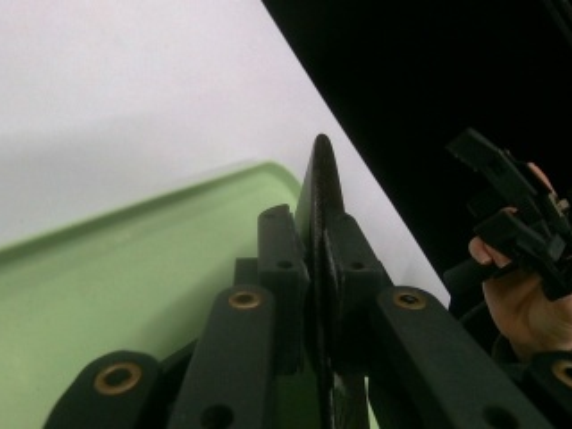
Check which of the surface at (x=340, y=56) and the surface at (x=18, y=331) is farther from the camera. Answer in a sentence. My answer is the surface at (x=340, y=56).
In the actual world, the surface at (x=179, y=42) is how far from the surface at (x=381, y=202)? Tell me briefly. 31 cm or so.
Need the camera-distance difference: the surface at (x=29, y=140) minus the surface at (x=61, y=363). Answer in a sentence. The gap is 4 cm.
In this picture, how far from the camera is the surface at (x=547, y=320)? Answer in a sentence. The surface at (x=547, y=320) sits about 34 cm away.
